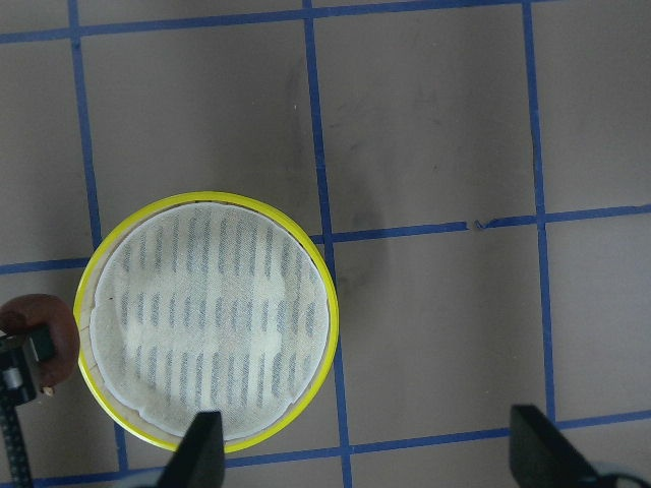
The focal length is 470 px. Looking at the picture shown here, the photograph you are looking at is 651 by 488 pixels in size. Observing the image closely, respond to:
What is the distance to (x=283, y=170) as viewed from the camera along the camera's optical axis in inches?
19.95

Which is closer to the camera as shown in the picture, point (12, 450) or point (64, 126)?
point (12, 450)

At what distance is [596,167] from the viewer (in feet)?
1.716

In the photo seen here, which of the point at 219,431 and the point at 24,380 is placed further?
the point at 24,380

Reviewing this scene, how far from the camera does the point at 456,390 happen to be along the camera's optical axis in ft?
1.744

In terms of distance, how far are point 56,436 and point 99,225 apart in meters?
0.238

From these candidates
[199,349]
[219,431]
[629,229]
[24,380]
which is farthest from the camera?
[629,229]

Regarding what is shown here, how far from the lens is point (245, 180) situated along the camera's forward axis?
50.5 centimetres

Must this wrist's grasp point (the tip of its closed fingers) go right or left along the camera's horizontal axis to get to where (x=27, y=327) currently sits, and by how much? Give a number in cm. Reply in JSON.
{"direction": "left", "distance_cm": 21.2}

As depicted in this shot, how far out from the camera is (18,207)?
0.495 meters

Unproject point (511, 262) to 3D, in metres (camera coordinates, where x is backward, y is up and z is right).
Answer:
(-0.525, -0.024, 0.200)

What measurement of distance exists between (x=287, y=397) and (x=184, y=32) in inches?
15.12

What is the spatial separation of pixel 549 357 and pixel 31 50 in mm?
653

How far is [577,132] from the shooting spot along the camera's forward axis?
0.520m

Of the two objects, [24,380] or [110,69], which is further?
[110,69]

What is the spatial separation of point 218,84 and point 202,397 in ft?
1.036

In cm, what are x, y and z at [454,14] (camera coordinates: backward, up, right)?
(-50.5, 24.4, 13.2)

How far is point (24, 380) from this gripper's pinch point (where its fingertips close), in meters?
0.184

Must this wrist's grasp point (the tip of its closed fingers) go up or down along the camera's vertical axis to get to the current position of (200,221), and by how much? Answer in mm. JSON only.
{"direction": "up", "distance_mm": 78}

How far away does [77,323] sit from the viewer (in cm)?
38.4

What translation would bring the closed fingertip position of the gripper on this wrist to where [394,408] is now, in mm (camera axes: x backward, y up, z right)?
(-370, -128, 59)

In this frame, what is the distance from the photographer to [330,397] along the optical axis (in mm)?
525

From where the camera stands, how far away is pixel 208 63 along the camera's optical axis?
0.495 meters

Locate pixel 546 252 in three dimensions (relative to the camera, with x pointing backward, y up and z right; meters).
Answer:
(-0.526, -0.013, 0.241)

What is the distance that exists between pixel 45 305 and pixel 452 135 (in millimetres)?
412

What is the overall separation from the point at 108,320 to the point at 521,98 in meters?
0.475

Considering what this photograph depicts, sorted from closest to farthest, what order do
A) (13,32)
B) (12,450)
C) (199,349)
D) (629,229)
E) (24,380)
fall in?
(24,380) → (12,450) → (199,349) → (13,32) → (629,229)
